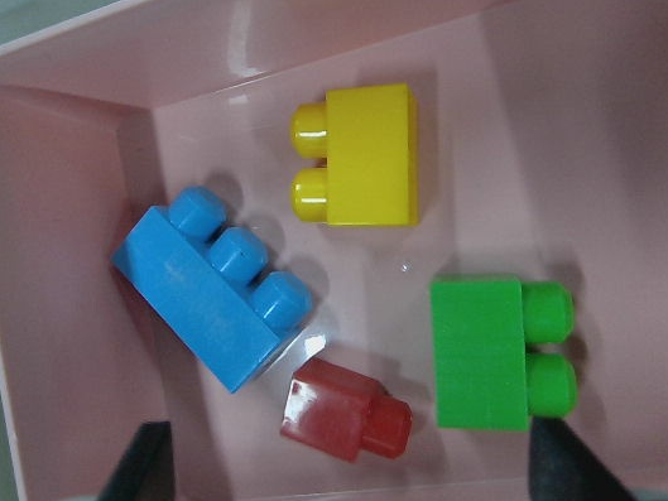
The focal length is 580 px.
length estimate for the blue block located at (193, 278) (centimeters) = 9.3
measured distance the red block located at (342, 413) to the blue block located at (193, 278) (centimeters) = 9.5
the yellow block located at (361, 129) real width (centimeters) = 5.6
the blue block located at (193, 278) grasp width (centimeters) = 6.0
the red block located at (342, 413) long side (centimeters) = 5.8
